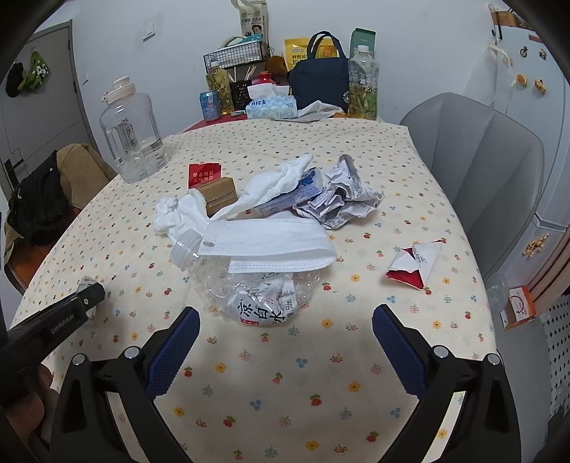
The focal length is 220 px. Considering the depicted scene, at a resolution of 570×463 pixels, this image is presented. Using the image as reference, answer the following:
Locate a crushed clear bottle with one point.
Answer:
(257,285)

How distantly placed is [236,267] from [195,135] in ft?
1.827

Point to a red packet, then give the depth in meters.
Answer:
(204, 175), 0.273 meters

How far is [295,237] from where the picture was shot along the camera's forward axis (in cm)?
15.6

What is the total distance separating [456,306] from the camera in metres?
0.139

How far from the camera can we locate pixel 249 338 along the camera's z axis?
0.475 ft

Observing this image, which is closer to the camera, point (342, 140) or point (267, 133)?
point (342, 140)

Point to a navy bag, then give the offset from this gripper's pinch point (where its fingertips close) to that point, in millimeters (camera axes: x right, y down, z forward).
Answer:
(317,82), offset (98, -526, 394)

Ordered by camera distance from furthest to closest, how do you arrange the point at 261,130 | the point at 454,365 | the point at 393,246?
1. the point at 261,130
2. the point at 393,246
3. the point at 454,365

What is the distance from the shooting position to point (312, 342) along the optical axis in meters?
0.139

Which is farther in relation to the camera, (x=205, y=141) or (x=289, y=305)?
(x=205, y=141)

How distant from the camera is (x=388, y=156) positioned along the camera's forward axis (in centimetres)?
33.6

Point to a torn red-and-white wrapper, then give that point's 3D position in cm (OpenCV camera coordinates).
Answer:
(413,264), at (10.8, 1.6, 16.0)

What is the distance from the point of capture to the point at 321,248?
143mm

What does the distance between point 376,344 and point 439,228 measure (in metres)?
0.160

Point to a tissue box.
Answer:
[271,107]

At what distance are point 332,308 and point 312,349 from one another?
3.5 cm

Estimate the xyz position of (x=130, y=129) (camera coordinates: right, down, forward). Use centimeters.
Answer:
(-29.9, -22.4, 30.2)

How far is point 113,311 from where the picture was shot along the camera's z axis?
6.38 inches

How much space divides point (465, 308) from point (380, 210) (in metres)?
0.143

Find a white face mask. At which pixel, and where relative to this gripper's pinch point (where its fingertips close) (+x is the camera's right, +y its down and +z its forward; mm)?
[271, 239], offset (-11, -40, 27)

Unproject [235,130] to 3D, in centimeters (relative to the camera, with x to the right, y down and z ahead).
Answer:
(-12.6, -29.2, 49.8)

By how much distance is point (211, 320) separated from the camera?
156 mm
